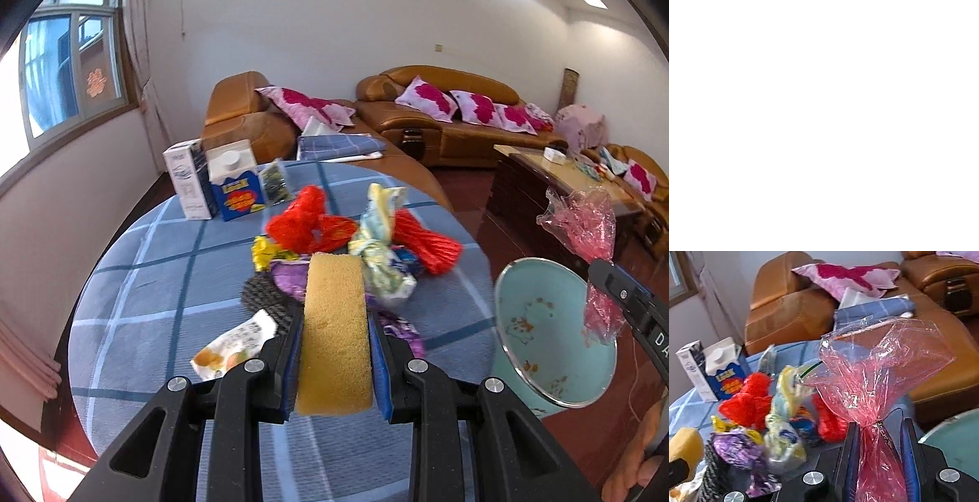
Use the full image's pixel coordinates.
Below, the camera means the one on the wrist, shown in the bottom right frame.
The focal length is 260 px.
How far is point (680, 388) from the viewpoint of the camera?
1.874 metres

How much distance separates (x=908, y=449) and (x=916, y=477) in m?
0.016

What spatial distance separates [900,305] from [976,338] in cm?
73.4

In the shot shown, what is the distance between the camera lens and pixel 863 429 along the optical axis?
0.392 ft

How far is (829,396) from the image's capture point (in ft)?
0.439

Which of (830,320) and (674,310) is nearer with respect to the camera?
(830,320)

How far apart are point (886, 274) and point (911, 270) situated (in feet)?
0.937

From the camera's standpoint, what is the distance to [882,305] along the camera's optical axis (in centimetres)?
120.9

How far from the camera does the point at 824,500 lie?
0.077 meters

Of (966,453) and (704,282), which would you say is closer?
(966,453)

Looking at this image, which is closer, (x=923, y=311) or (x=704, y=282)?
(x=923, y=311)

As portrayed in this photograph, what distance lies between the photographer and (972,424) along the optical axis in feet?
0.848

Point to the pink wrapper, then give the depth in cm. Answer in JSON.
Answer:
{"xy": [877, 424], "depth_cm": 11.8}

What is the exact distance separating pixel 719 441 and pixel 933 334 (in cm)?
28.5

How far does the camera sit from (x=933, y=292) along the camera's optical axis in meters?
1.586

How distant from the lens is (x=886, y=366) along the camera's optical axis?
0.126 m

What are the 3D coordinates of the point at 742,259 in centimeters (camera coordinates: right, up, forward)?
(-90.1, 119.1, 245.7)

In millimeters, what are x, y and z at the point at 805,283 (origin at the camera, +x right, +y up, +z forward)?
(-125, 546, 1482)
